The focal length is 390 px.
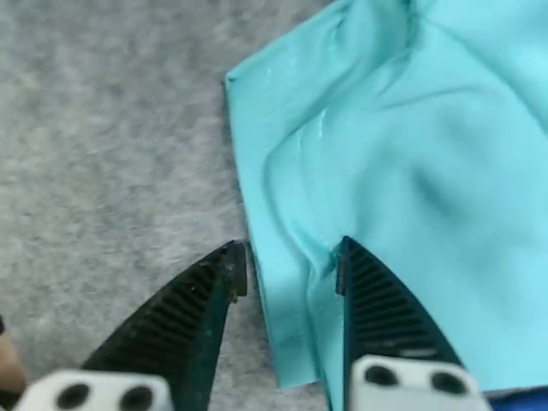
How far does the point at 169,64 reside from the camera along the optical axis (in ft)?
0.315

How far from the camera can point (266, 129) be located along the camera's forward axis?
104 millimetres

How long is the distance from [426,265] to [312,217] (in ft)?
0.132

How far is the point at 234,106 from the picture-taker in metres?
0.101

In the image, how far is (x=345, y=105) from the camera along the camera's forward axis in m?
0.102

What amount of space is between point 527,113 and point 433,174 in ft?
0.089

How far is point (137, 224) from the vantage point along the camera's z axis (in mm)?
116

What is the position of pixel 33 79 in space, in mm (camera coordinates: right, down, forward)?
(-58, -30, 97)

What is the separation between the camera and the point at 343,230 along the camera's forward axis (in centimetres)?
11.7

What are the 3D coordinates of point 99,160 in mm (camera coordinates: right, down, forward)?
(-46, -11, 107)

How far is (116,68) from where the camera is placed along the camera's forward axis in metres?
0.096

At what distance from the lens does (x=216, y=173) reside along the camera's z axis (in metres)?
0.109

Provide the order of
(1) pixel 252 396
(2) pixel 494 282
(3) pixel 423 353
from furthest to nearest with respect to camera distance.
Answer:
(1) pixel 252 396 > (2) pixel 494 282 > (3) pixel 423 353

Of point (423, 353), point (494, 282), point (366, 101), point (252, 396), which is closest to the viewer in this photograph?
point (423, 353)

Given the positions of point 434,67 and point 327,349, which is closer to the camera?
point 434,67

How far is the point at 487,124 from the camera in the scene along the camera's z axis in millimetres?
103

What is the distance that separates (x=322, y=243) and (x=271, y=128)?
0.126ft

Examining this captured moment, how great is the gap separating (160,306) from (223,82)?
0.192 ft

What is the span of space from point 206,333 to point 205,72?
6.4 centimetres

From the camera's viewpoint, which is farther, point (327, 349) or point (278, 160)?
point (327, 349)

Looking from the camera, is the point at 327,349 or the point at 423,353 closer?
the point at 423,353

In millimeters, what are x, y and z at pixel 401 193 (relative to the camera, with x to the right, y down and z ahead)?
(39, -2, 114)

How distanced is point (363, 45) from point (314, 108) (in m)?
0.019
